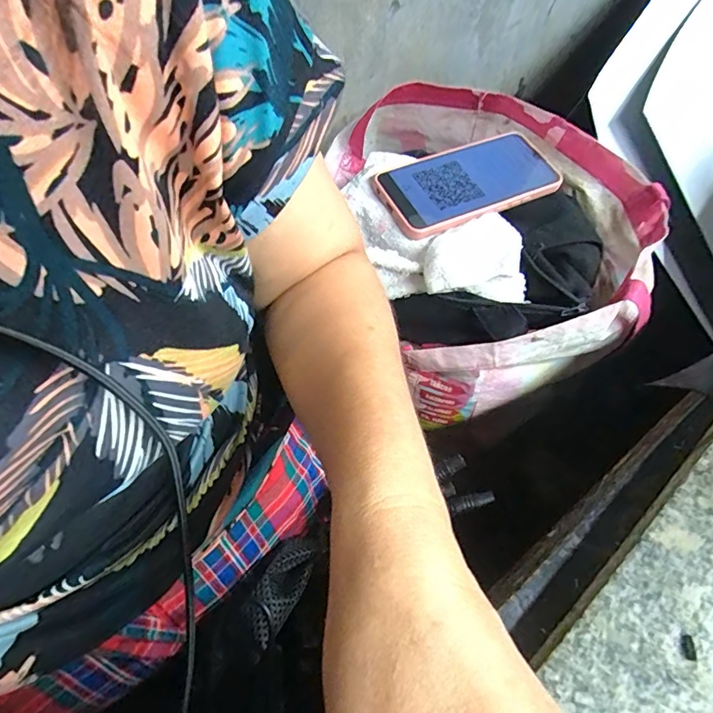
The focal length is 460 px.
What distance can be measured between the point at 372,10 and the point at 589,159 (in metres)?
0.293

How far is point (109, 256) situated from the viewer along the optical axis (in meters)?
0.178

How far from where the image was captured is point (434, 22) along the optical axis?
0.578m

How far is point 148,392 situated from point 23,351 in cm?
5.3

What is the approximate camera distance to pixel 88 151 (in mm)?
158

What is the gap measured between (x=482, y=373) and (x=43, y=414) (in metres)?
0.299

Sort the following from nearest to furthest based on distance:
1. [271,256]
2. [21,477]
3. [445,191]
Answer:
1. [21,477]
2. [271,256]
3. [445,191]

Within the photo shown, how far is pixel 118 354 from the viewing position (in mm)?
197

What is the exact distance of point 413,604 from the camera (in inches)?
5.14

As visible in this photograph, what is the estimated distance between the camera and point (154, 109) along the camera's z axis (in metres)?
0.172

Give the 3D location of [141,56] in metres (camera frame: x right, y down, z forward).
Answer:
(-0.075, -0.104, 0.159)

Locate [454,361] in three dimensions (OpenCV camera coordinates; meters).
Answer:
(0.079, 0.004, 0.369)

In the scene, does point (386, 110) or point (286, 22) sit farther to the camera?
point (386, 110)

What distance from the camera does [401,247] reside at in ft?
1.294

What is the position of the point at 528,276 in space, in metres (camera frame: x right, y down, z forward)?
(0.140, -0.066, 0.372)

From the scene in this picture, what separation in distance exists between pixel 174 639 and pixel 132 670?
0.097 ft

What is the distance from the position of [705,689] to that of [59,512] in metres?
0.287

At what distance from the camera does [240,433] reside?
290mm

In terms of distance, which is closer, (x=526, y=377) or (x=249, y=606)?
(x=249, y=606)

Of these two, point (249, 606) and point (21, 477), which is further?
point (249, 606)

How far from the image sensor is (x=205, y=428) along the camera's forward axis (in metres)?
0.276

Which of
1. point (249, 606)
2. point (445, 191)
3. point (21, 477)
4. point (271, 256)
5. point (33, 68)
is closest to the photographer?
point (33, 68)

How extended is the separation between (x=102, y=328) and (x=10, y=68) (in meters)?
0.091
